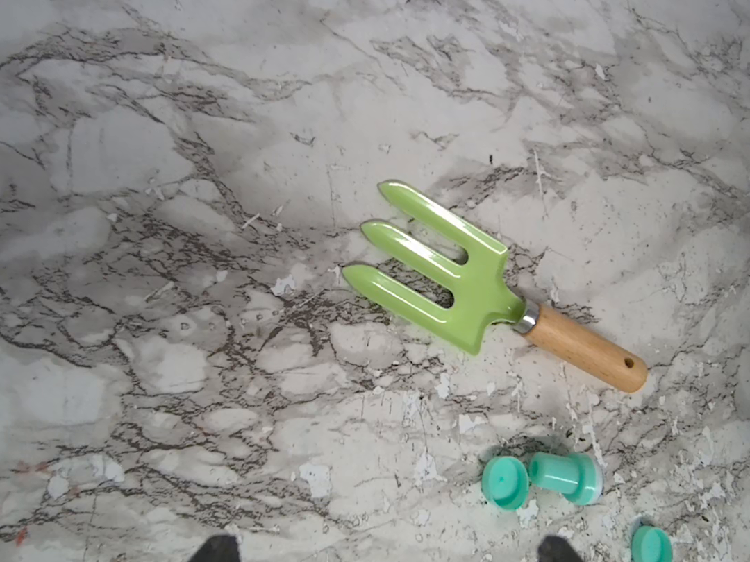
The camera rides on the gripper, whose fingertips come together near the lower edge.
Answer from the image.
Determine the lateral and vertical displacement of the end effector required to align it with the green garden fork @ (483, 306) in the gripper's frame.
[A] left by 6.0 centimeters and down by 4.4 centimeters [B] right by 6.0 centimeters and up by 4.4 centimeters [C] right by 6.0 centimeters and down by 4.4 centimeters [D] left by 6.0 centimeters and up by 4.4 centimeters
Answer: [C]
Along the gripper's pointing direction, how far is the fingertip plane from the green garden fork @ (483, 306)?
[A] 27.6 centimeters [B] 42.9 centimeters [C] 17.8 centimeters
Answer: [C]
